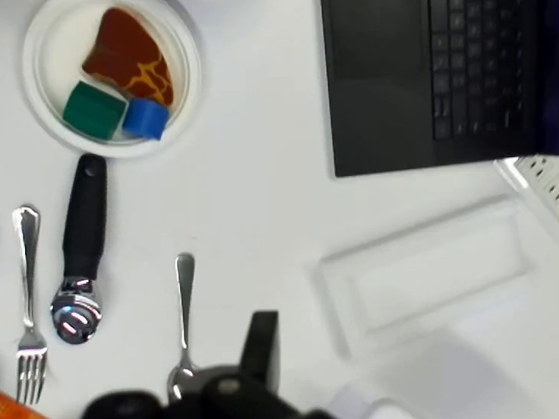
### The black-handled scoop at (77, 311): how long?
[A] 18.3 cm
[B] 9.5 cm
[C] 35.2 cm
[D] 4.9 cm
[A]

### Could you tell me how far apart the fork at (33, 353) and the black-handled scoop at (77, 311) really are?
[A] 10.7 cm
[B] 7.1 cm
[B]

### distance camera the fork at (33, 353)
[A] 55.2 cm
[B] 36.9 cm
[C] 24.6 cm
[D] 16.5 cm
[A]

